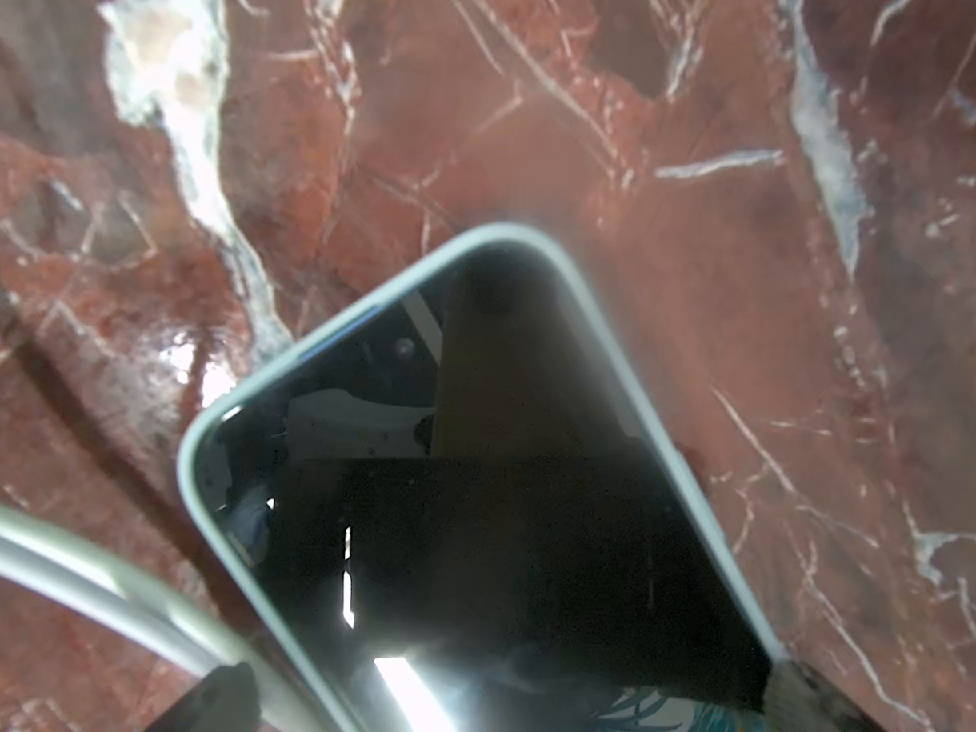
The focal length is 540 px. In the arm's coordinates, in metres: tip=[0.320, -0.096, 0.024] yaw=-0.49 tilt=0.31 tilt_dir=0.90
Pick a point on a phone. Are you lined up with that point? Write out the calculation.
Phone: at (452, 514)
Spot straight below the gripper: (504, 646)
Gap right in the picture ≈ -0.009 m
Gap up in the picture ≈ 0.026 m
Picture right, in the arm's axes = (cos(yaw), sin(yaw)) = (cos(-0.49), sin(-0.49)) = (0.882, -0.471)
Picture up, in the arm's axes = (-sin(yaw), cos(yaw)) = (0.471, 0.882)
Move = gap right × picture right + gap up × picture up = -0.009 × (0.882, -0.471) + 0.026 × (0.471, 0.882) = (0.004, 0.027) m
Goal = tip + move = (0.320, -0.096) + (0.004, 0.027) = (0.324, -0.069) m
Distance to move = √(0.004² + 0.027²) = 0.027 m
Lined up (within 0.02 m)? 0.027 ≥ 0.02, so no
